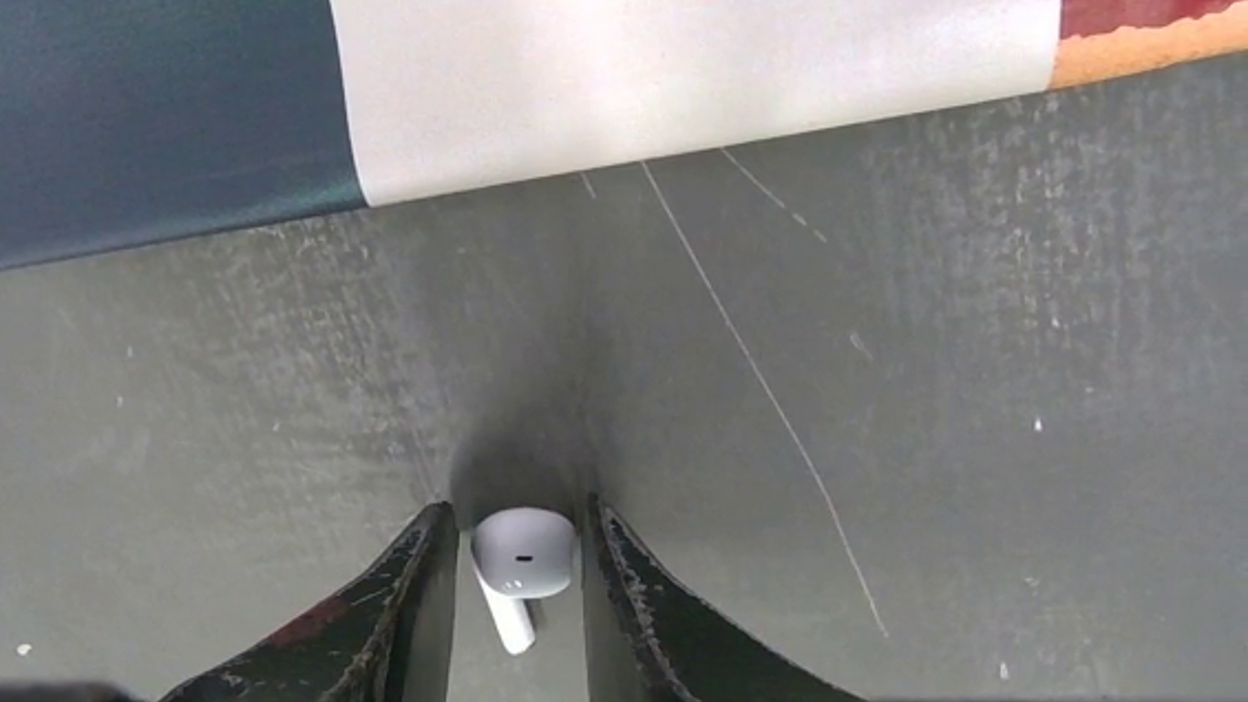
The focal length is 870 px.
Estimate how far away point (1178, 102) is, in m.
0.112
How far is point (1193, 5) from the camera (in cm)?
9.9
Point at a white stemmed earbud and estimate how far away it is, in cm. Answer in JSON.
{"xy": [524, 548], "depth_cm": 14.3}
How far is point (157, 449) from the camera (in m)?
0.158
